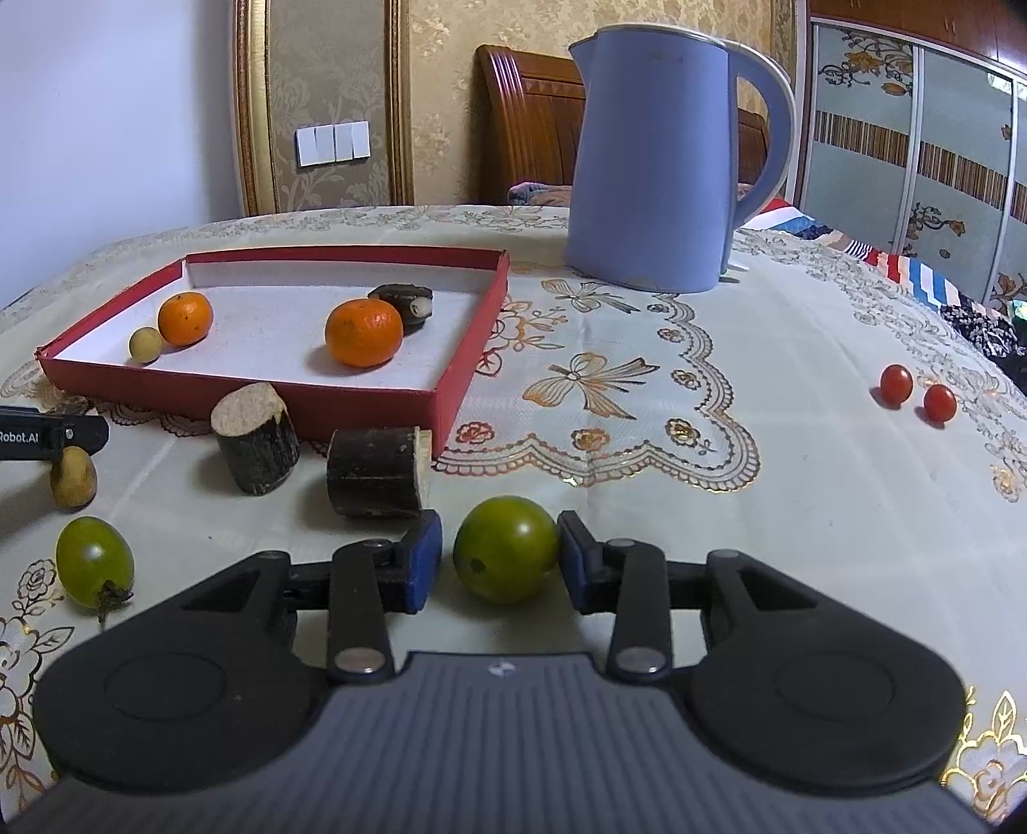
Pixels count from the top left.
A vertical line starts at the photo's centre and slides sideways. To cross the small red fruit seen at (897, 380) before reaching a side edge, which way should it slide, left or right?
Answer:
right
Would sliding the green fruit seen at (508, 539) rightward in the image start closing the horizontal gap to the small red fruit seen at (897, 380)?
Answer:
yes
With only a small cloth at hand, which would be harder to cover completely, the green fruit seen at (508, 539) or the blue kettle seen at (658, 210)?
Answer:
the blue kettle
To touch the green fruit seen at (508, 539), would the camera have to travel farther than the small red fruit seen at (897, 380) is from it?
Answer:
no
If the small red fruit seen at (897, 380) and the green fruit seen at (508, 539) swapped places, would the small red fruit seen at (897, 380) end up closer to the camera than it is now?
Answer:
yes
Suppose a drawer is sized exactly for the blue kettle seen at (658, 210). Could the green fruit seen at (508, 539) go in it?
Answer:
yes
